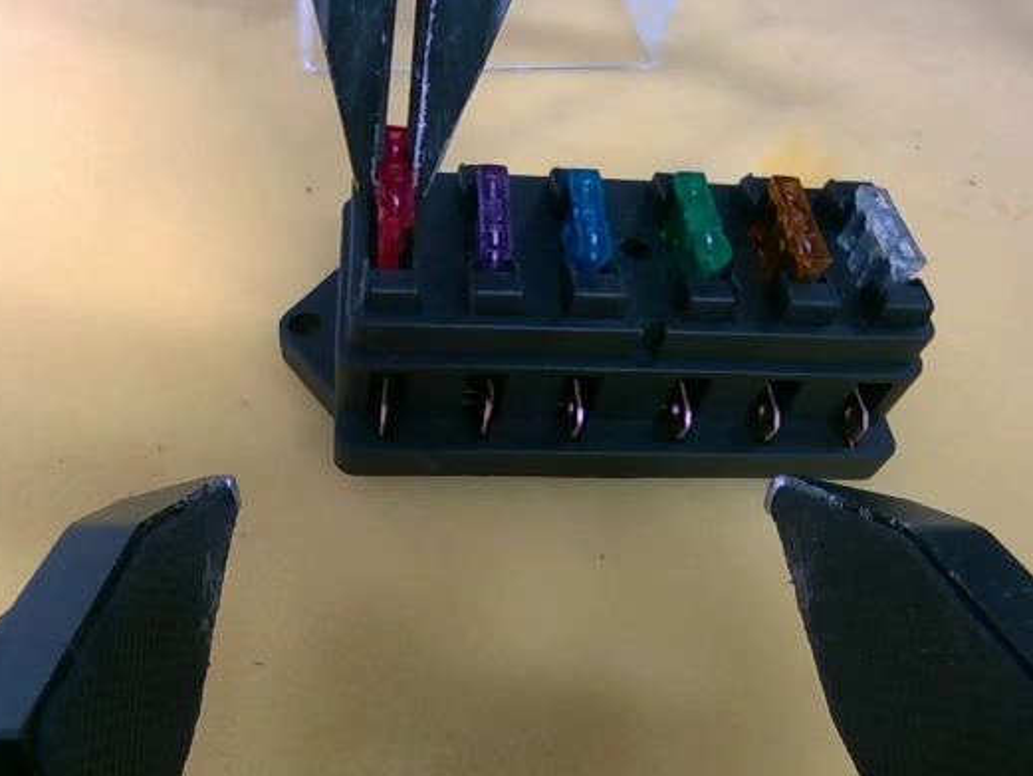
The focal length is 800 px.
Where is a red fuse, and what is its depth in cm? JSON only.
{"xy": [393, 183], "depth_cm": 12.3}
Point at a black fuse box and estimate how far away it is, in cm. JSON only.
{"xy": [629, 344], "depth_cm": 13.1}
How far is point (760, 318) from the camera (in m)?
0.13
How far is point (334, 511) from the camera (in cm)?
13.7
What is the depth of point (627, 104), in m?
0.21
